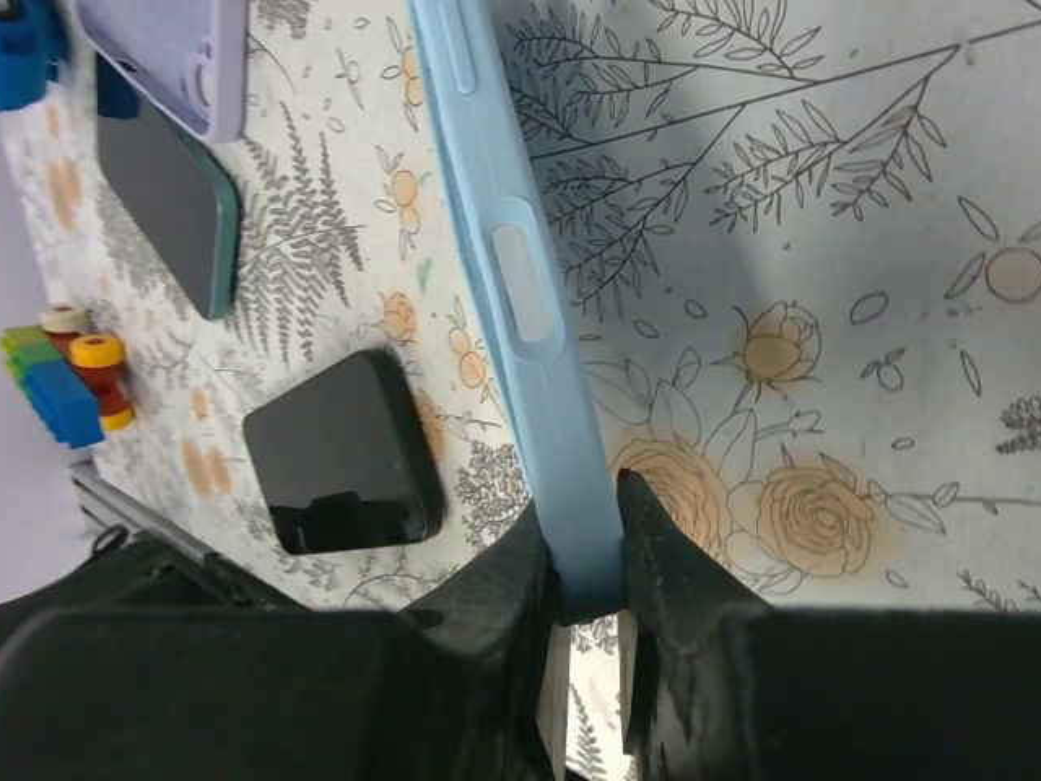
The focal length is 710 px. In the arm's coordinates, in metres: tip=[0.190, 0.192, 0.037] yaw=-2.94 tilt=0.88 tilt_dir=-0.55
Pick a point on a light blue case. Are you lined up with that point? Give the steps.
Light blue case: pixel (488, 178)
Going straight down, the gripper lands at: (685, 441)
Error right in the picture ≈ 0.009 m (measured parallel to the ground, though from here the point appears left of the landing spot)
Error up in the picture ≈ 0.063 m
Picture right, in the arm's axes = (cos(yaw), sin(yaw)) = (cos(-2.94), sin(-2.94)) = (-0.980, -0.200)
Picture up, in the arm's axes = (-sin(yaw), cos(yaw)) = (0.200, -0.980)
Move = error right × picture right + error up × picture up = 0.009 × (-0.980, -0.200) + 0.063 × (0.200, -0.980) = (0.004, -0.064) m
Target = tip + move = (0.190, 0.192) + (0.004, -0.064) = (0.194, 0.128) m
Length of the move = √(0.004² + (-0.064)²) = 0.064 m
Lined up (within 0.02 m)? 0.064 ≥ 0.02, so no
